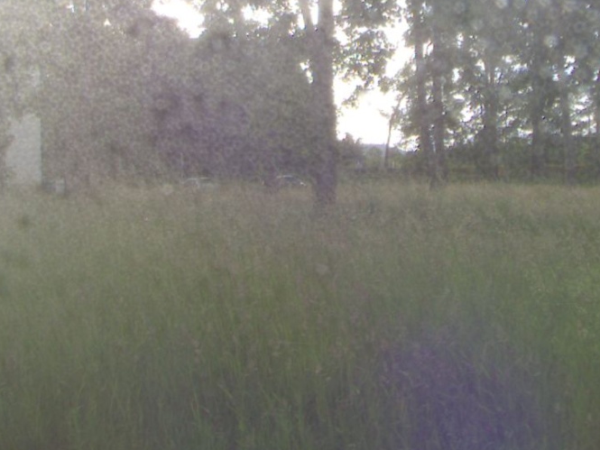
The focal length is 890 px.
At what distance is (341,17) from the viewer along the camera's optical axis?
20.9 metres

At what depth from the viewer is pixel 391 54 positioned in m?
21.2

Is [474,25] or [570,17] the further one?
[570,17]

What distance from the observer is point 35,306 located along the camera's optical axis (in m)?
4.86

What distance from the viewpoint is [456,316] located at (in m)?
4.36

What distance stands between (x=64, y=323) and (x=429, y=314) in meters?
2.22

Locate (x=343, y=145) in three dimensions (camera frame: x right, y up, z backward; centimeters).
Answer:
(111, 198, -2276)

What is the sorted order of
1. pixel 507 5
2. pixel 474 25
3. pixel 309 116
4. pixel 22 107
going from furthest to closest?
pixel 507 5 → pixel 22 107 → pixel 309 116 → pixel 474 25

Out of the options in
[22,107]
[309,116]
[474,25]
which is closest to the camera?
[474,25]

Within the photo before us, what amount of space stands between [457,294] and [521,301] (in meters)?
0.31

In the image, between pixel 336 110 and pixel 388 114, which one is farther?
pixel 388 114

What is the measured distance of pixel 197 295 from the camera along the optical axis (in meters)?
4.53

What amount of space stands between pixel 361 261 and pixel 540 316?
46.2 inches

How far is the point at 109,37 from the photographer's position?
26691 mm

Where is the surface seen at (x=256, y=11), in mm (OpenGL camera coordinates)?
(-1175, 5611, -23935)

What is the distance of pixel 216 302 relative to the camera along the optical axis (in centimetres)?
471

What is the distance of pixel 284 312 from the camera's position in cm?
453

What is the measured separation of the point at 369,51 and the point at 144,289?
1716 cm

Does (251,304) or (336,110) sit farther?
(336,110)

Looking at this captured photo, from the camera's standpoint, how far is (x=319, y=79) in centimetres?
2020

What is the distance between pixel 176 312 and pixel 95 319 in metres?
0.76

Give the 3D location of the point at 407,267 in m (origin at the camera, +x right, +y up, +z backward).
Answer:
(0.62, -0.23, -5.10)

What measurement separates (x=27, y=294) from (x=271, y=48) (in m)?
15.1
